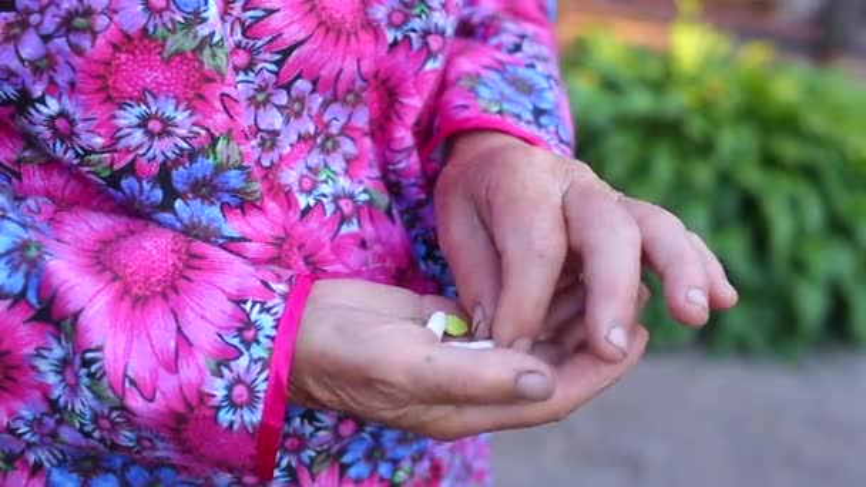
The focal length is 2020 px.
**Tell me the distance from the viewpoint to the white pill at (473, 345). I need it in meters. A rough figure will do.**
Its depth is about 0.88 m.

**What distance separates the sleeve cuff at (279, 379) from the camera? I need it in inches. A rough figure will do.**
Estimated at 33 in.

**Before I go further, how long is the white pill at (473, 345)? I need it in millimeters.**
Somewhere around 22 mm.

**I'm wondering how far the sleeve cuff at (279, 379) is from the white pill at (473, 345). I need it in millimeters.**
Around 87 mm, point to point.

